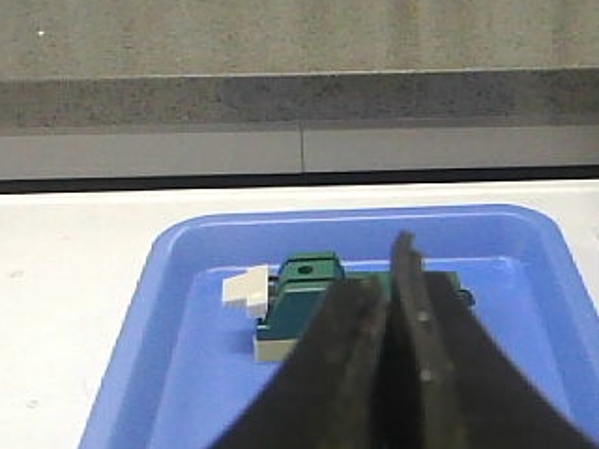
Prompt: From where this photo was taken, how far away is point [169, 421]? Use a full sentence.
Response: The distance from the camera to point [169, 421] is 0.499 metres.

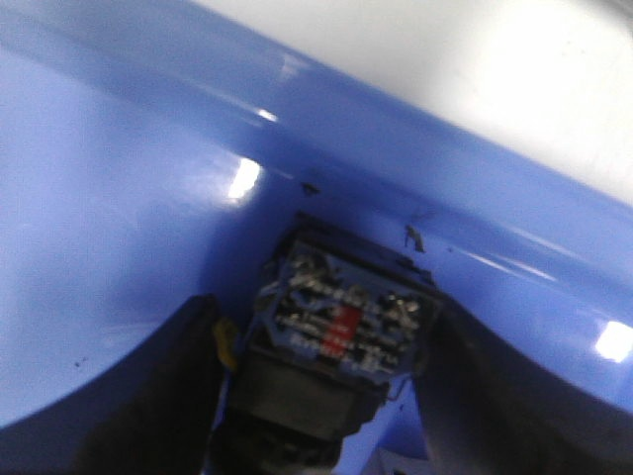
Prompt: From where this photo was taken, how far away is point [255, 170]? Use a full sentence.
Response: The distance from the camera to point [255, 170] is 0.125 metres.

